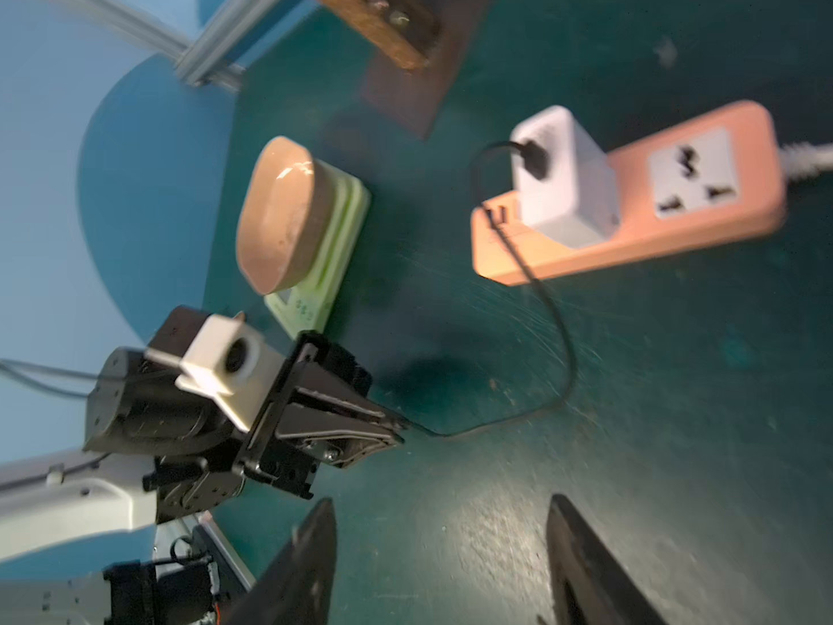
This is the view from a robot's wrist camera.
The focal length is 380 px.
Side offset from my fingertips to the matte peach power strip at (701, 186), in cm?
It's 12.3 cm to the right.
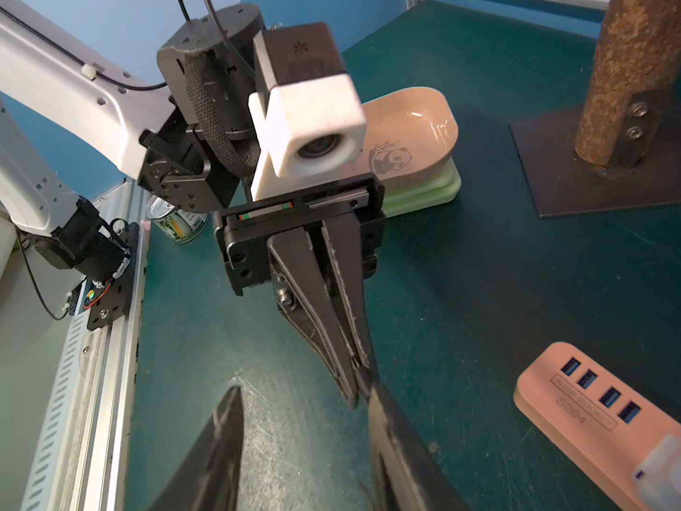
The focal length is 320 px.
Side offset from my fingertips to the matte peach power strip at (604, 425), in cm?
It's 18.1 cm to the right.
